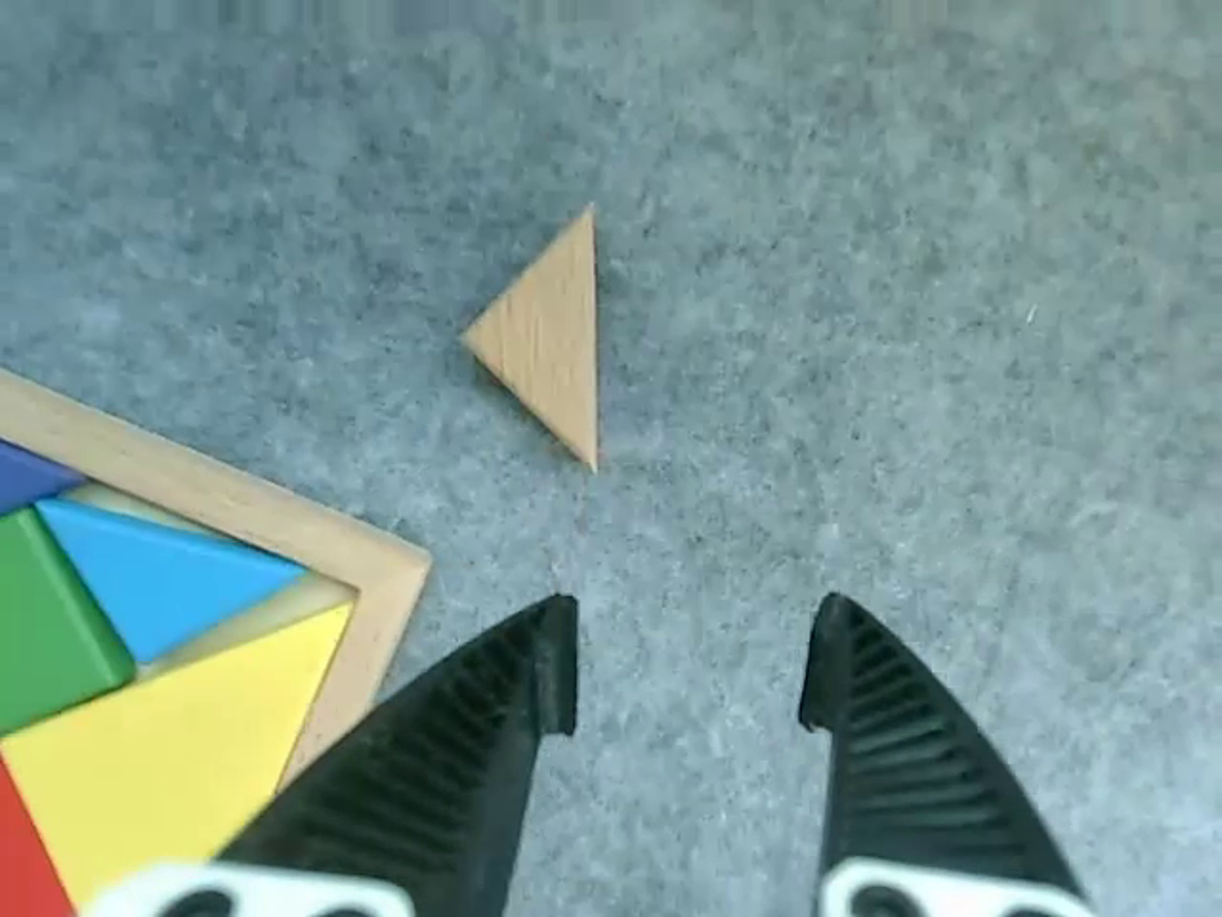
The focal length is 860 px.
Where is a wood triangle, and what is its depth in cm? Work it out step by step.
Location: (543, 346)
Edge pixels: (463, 340), (596, 338)
Span in the image = sqrt((596 - 463)**2 + (340 - 338)**2) = 133 px
Physical span ~ 2.4 cm
Depth = focal length * physical span / span in the image = 860 * 2.4 / 133 = 15.5 cm
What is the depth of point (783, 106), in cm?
16.4
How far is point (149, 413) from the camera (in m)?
0.163
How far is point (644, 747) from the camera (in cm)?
17.1
